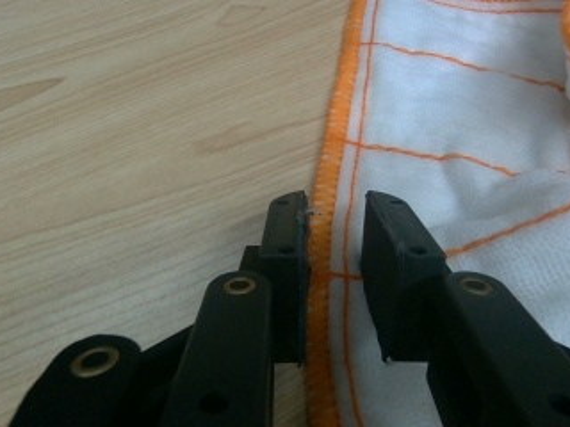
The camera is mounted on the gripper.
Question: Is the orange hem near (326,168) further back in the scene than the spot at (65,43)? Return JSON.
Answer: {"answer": false}

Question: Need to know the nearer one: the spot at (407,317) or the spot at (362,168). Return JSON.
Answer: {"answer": "spot at (407,317)"}

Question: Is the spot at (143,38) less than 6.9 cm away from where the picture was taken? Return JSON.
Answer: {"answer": false}

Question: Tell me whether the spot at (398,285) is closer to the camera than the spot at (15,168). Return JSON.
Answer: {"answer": true}

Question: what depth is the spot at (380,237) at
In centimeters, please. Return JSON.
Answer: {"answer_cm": 8.4}

